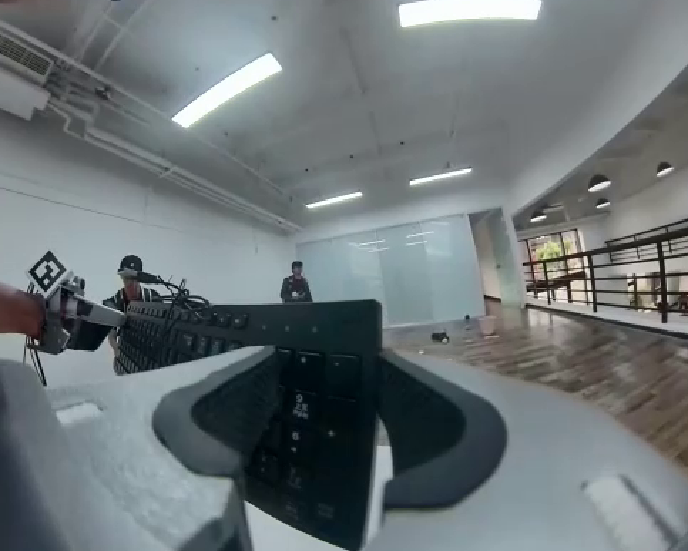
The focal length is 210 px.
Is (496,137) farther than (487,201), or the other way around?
(487,201)

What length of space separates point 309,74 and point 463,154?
3373mm

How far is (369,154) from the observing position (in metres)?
3.744

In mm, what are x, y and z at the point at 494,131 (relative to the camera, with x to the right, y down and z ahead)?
(2862, -2578, 3091)

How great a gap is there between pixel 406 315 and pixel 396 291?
54.2cm

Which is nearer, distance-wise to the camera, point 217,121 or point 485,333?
point 217,121

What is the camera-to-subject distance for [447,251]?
14.075 feet

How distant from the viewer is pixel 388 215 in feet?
15.159

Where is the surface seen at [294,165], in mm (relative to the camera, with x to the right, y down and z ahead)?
(-953, -2118, 3798)

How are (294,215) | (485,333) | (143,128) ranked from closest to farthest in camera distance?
(143,128)
(485,333)
(294,215)

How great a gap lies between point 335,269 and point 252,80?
3973 mm

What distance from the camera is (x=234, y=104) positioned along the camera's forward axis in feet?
6.954

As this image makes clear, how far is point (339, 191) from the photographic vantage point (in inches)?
189.46

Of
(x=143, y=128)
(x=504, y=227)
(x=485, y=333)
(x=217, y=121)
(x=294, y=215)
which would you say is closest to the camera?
(x=143, y=128)

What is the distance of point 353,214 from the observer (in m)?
4.814

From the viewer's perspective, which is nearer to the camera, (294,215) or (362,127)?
(362,127)

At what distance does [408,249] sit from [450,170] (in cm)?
181.5

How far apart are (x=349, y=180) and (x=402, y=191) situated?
1204 mm

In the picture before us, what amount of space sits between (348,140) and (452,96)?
5.924ft

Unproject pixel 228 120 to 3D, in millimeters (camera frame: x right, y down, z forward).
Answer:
(-1607, -2159, 2345)

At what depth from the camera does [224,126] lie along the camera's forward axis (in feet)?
7.959

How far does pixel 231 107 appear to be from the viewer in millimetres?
2151

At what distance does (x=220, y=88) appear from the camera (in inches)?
46.29
